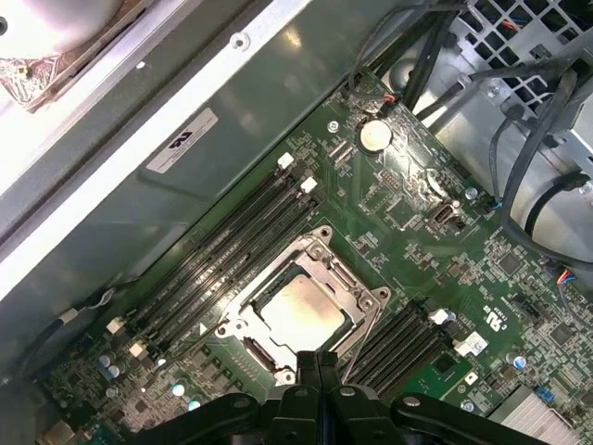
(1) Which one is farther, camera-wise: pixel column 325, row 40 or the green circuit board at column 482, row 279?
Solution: The green circuit board at column 482, row 279.
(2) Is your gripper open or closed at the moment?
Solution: It looks closed.
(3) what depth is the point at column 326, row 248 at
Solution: 23.7 centimeters.
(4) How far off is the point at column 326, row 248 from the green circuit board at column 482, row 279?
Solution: 10.5 centimeters.
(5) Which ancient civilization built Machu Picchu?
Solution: The Inca
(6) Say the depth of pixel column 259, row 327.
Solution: 23.4 centimeters.
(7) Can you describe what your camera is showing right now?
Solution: I'm looking down into an open metal computer case with a green circuit board, a silver processor in its socket, black memory slots on both sides of it and some dark cables.
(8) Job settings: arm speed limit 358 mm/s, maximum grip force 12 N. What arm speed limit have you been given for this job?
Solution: The arm speed limit is 358 mm/s.
